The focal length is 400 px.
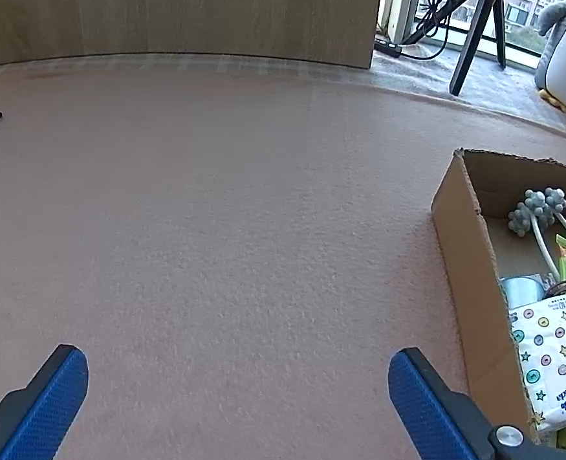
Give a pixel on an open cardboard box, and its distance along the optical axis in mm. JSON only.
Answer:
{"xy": [461, 237], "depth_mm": 253}

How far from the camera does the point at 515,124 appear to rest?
0.425m

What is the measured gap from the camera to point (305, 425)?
205mm

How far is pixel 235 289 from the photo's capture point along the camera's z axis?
0.257m

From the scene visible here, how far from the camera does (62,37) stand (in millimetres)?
439

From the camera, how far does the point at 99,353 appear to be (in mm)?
218

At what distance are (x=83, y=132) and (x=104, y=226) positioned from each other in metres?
0.133

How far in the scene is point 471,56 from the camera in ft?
1.418

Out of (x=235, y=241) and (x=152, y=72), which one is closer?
(x=235, y=241)

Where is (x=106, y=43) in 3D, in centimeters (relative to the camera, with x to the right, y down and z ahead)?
(-22.7, -25.2, 44.9)

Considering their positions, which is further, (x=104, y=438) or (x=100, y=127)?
(x=100, y=127)

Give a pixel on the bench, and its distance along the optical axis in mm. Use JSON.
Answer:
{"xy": [235, 211], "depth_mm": 299}

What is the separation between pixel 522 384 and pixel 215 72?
422mm

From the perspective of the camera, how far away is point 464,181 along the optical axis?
0.249 meters

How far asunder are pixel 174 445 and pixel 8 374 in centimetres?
11.9

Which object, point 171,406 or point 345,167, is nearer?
point 171,406

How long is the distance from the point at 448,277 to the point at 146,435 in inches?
8.98

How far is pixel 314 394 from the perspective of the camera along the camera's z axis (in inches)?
8.54

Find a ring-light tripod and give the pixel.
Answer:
(480, 17)

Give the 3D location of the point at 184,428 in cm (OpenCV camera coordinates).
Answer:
(-5.3, 11.0, 19.7)
